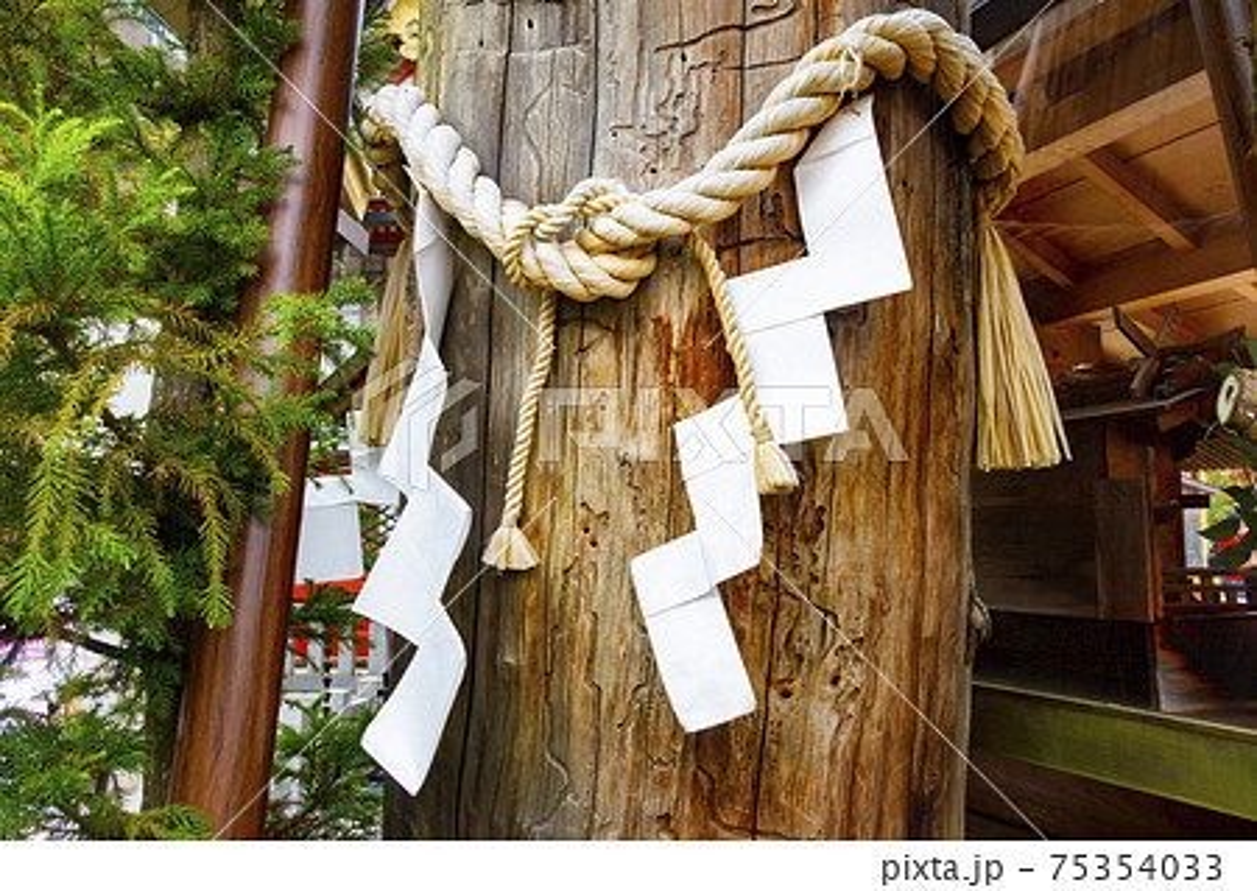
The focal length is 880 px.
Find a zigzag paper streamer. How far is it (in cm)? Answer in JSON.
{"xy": [783, 400], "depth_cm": 83.4}
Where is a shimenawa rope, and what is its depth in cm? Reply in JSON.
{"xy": [722, 196], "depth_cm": 82.1}
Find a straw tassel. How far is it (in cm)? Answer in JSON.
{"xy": [523, 448], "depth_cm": 92.3}
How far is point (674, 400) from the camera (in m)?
0.892
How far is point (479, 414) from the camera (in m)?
1.003
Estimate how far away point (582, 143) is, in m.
0.956
